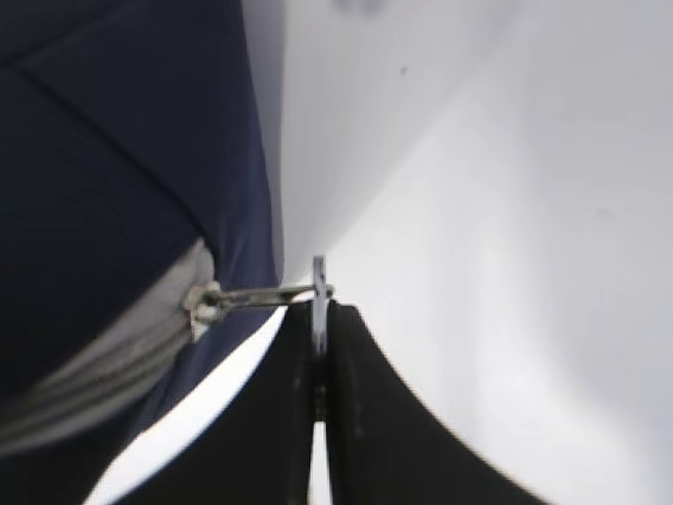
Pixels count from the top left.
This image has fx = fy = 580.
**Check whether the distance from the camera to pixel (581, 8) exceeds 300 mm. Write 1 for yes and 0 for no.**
0

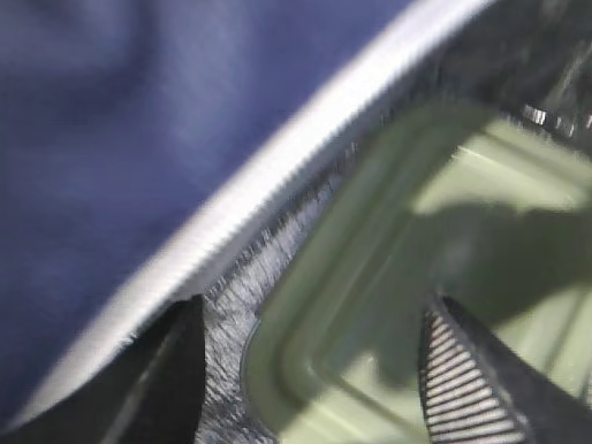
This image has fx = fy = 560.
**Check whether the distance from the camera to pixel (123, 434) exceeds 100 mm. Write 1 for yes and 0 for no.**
0

